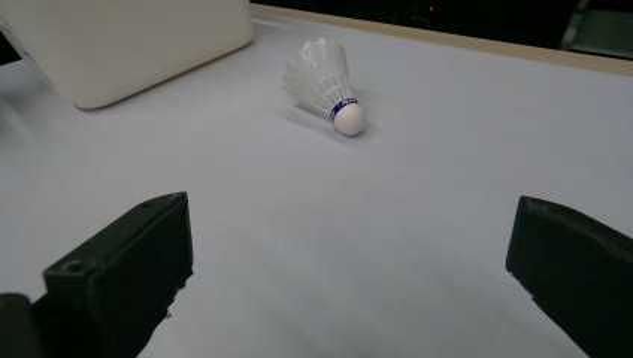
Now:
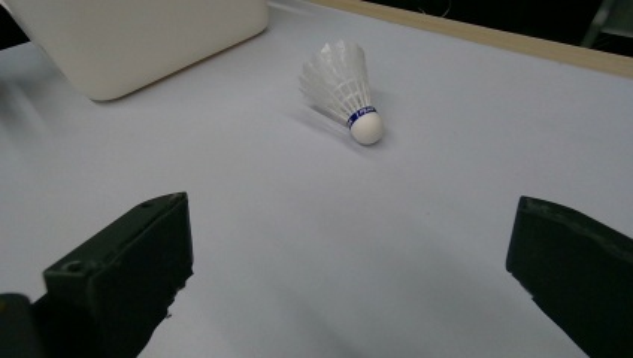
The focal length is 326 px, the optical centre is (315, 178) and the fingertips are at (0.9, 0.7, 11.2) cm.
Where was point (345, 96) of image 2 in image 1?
[327, 89]
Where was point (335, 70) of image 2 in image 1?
[316, 66]
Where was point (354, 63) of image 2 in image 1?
[335, 59]
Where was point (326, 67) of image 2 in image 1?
[307, 63]
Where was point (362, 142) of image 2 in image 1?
[345, 133]
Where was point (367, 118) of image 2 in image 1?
[349, 108]
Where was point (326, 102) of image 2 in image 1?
[309, 98]
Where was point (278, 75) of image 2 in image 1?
[263, 80]
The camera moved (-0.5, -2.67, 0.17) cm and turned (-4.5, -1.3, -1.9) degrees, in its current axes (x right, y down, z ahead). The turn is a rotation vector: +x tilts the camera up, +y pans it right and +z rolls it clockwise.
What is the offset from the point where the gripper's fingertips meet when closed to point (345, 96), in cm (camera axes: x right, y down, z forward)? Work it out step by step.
Same point in image 1: (327, 89)
Lens distortion: small
With the camera's turn undone = (327, 89) rotated by (4.5, 1.3, 1.9) degrees = (338, 61)
Shift in y = 61 - 96 = -35 px
Pixels from centre = 61 - 178 = -117 px
Depth = (focal length * move down - pixels from centre * move ahead) / shift = (326 * (-2.67) - (-117) * 0.17) / (-35) = (-870.42 - (-19.89)) / (-35) = -850.53 / (-35) = 24.3 cm
Right of the camera = (x - centre x) * depth / focal length = (345 - 315) * 24.3 / 326 = 2.2 cm
Down from the camera = (y - centre y) * depth / focal length = (96 - 178) * 24.3 / 326 = -6.1 cm
Offset = (right, down, depth) - fingertips = (2.2, -6.1, 24.3) - (0.9, 0.7, 11.2) = (1.3, -6.8, 13.1) cm
Would the fingertips close on that exact spot? no
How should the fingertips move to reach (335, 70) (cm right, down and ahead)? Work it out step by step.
Same point in image 1: (316, 66)
Lens distortion: small
With the camera's turn undone = (316, 66) rotated by (4.5, 1.3, 1.9) degrees = (328, 37)
Shift in y = 37 - 70 = -33 px
Pixels from centre = 37 - 178 = -141 px
Depth = (focal length * move down - pixels from centre * move ahead) / shift = (326 * (-2.67) - (-141) * 0.17) / (-33) = (-870.42 - (-23.97)) / (-33) = -846.45 / (-33) = 25.7 cm
Right of the camera = (x - centre x) * depth / focal length = (335 - 315) * 25.7 / 326 = 1.6 cm
Down from the camera = (y - centre y) * depth / focal length = (70 - 178) * 25.7 / 326 = -8.5 cm
Offset = (right, down, depth) - fingertips = (1.6, -8.5, 25.7) - (0.9, 0.7, 11.2) = (0.7, -9.2, 14.5) cm
Would the fingertips close on that exact spot? no
